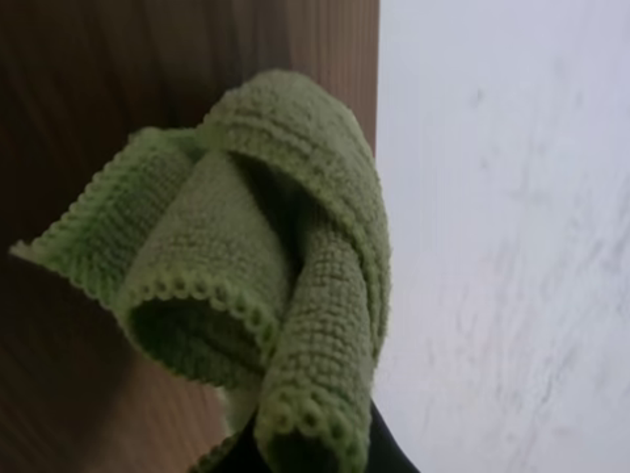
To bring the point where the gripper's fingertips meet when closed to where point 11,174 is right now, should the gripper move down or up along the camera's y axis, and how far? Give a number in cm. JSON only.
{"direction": "up", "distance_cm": 5.0}

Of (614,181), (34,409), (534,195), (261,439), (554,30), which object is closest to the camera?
(261,439)

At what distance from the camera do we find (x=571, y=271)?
0.290 m

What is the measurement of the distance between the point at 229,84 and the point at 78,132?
58mm

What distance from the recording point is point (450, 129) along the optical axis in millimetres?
272

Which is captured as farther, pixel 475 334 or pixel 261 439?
pixel 475 334

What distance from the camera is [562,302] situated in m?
0.306

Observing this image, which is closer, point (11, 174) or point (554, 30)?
point (11, 174)

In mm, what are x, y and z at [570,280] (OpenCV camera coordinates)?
(177, 30, 294)

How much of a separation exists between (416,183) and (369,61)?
0.329 feet

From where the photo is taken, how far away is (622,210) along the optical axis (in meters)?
0.253

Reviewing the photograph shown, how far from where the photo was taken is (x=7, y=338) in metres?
0.118

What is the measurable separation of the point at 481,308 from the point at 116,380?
0.278m

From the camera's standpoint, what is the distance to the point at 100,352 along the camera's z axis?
14.6 cm

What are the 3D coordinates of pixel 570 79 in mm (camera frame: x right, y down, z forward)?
(138, -85, 229)

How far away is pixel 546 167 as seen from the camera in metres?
0.260

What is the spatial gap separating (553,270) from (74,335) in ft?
0.955

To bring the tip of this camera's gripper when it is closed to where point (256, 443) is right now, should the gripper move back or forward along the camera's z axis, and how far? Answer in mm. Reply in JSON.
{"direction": "back", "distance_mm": 35}

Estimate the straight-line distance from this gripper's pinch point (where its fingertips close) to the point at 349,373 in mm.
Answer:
30

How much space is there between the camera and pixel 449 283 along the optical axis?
341 mm

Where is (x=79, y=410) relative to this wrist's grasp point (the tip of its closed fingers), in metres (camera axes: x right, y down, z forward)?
(-0.081, 0.027, 0.051)

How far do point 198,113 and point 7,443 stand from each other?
120mm

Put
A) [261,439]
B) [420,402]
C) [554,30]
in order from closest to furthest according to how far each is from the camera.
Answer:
1. [261,439]
2. [554,30]
3. [420,402]

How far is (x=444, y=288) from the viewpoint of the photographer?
1.138ft

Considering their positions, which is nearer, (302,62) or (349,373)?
(349,373)

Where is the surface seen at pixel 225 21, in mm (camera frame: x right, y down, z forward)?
(-31, -74, 145)

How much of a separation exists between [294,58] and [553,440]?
0.402m
